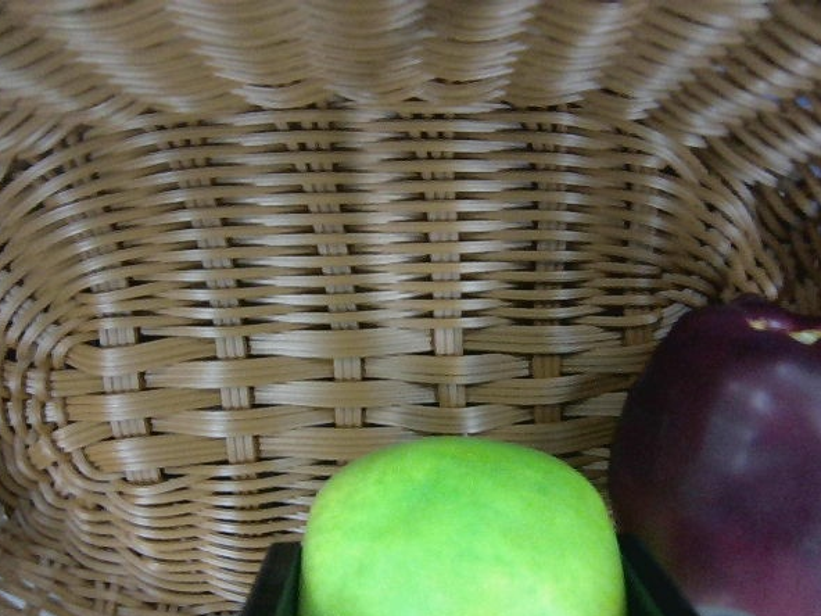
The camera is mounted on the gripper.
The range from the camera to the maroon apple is 15 centimeters.
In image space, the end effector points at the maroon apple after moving up.
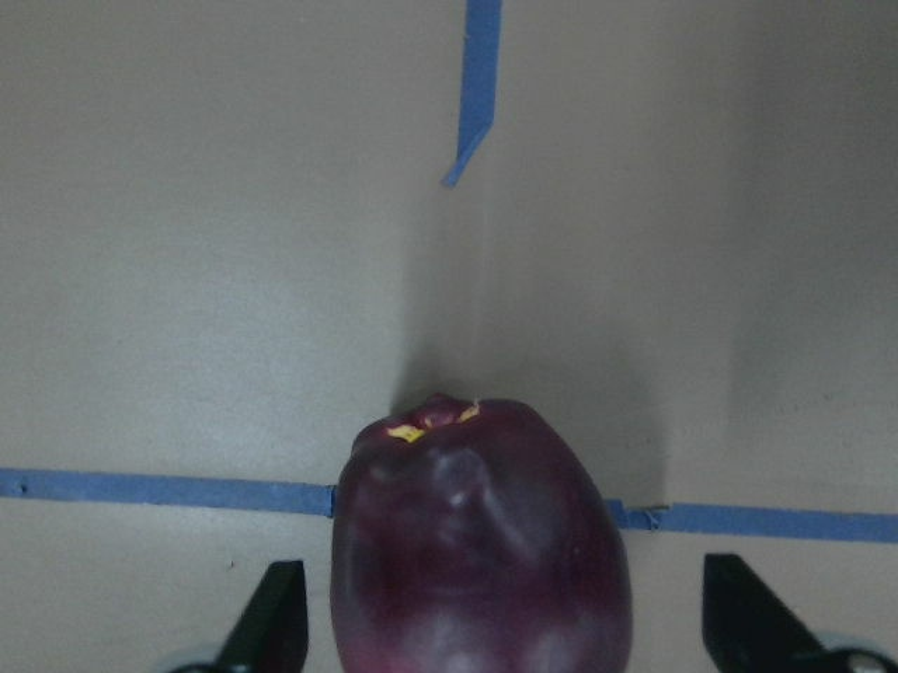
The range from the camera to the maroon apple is 14 centimeters.
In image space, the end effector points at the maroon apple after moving up.
